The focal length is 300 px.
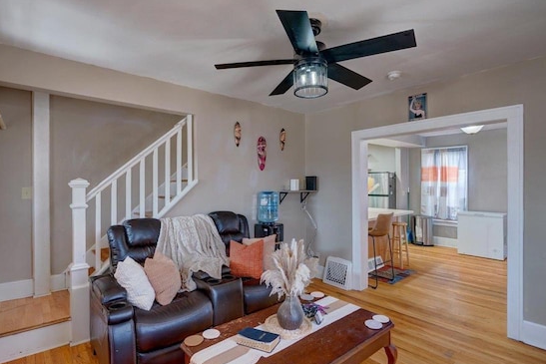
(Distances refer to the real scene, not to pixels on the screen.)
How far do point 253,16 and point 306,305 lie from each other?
6.60 feet

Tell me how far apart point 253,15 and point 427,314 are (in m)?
3.29

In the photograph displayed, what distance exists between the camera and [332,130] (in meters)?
4.34

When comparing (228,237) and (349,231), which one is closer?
(228,237)

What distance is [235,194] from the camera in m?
3.87

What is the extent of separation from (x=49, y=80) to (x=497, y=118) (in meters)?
4.02

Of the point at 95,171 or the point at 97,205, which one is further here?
the point at 95,171

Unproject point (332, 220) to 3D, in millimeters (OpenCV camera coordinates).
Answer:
(860, 567, 4331)

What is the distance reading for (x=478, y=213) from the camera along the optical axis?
5.68 metres

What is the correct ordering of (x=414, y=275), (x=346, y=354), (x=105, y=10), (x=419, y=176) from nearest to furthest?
(x=346, y=354) → (x=105, y=10) → (x=414, y=275) → (x=419, y=176)

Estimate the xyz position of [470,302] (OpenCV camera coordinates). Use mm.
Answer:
(2309, 1417, 3509)

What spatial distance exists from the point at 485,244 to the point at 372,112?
12.1 feet

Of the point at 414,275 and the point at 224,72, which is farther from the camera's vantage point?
the point at 414,275

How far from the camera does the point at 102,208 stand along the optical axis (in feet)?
12.2

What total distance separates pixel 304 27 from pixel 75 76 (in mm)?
2212

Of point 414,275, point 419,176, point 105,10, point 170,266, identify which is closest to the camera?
point 105,10

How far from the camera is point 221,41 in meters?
2.34

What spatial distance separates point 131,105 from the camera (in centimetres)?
307

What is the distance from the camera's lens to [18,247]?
3.06 metres

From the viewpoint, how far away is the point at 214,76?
309 cm

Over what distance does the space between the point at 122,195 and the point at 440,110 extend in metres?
3.97

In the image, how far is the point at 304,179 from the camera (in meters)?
4.69

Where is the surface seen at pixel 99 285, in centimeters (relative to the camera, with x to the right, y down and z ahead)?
(-133, 79, 224)
